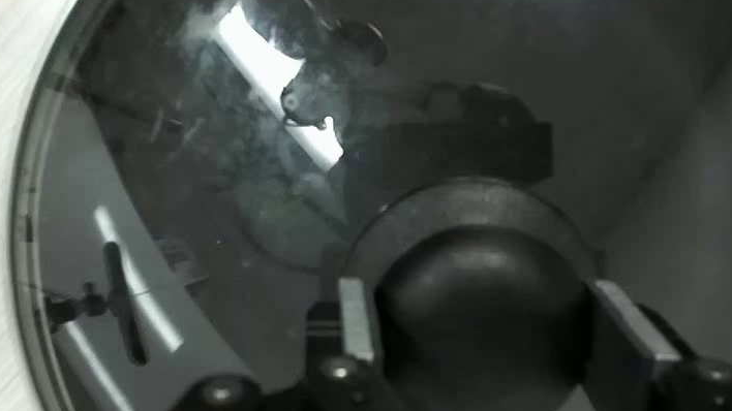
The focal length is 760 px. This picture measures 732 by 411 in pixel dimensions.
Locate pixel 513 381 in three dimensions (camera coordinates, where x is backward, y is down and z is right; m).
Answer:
(-0.158, 0.037, 0.031)

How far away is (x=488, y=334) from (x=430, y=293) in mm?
15

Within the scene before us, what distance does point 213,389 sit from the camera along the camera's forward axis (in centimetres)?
11.4

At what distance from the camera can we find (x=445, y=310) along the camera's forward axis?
6.13 inches

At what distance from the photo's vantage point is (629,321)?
148 millimetres

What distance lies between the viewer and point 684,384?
0.125 meters

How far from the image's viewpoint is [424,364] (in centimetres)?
15.7

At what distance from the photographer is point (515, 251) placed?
0.157 m

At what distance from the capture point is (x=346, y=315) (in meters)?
0.149

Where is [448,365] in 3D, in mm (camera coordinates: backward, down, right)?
(-157, 33, 17)

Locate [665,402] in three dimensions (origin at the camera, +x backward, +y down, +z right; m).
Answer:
(-0.128, 0.033, 0.050)

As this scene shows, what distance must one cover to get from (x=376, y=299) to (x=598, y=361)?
1.86 inches

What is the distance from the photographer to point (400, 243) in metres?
0.164

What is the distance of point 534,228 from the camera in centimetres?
16.4
